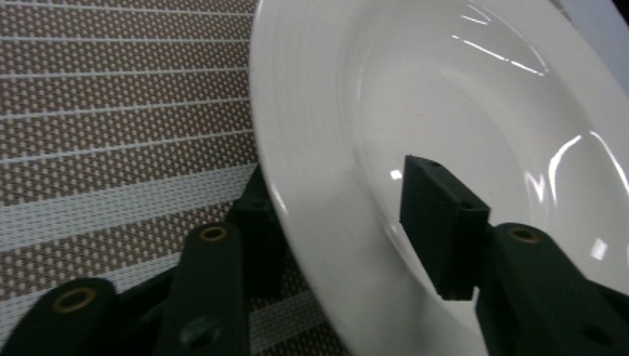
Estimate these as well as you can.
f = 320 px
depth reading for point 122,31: 10.9 cm
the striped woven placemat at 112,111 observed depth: 9.9 cm
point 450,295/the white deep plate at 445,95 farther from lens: the white deep plate at 445,95
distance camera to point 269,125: 7.7 cm
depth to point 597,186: 15.3 cm
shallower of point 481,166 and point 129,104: point 129,104
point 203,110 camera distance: 11.1 cm
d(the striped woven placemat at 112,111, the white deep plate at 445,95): 13.6 cm
